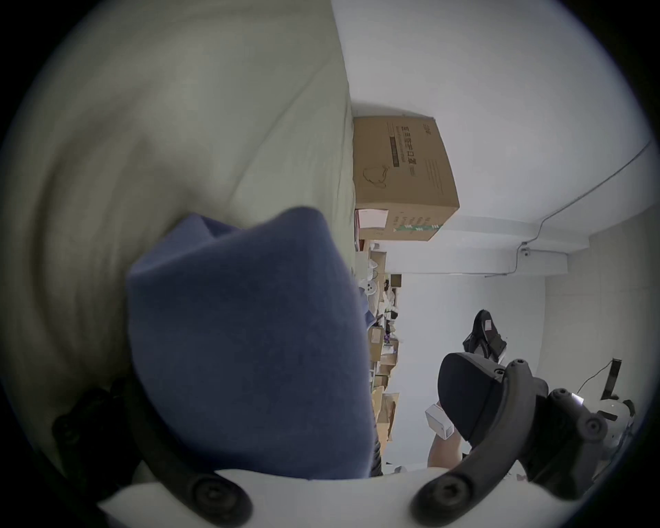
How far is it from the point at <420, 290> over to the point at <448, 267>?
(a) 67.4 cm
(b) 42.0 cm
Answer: (a) 67.4 cm
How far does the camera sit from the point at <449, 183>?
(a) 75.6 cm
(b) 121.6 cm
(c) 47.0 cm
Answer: (a) 75.6 cm
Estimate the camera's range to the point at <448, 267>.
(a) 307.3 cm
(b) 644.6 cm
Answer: (a) 307.3 cm
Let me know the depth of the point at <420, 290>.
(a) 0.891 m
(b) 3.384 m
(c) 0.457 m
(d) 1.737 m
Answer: (b) 3.384 m
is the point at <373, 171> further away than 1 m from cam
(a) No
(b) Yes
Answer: (a) No
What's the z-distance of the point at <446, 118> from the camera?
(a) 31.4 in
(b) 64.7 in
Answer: (a) 31.4 in
